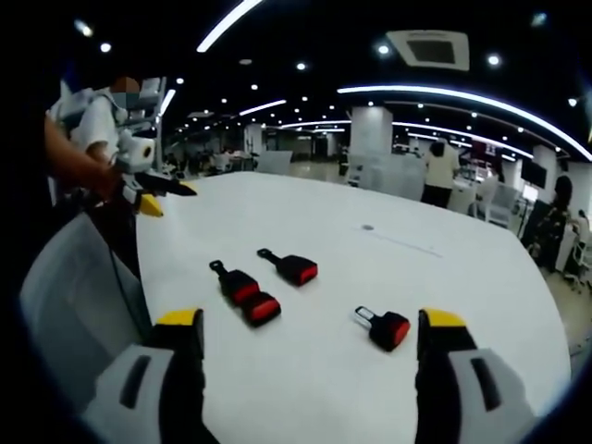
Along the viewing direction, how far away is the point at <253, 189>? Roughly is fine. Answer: Approximately 4 feet.
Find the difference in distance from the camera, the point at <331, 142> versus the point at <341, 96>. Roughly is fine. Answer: Approximately 4 feet.
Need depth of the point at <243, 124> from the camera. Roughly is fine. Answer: Approximately 18 feet.
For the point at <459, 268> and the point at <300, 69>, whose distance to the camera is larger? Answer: The point at <300, 69>.
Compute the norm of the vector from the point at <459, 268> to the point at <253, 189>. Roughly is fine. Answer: Approximately 3 feet.
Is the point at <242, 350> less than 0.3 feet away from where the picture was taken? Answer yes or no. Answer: No.
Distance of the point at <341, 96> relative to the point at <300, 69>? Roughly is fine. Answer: Approximately 6 feet.
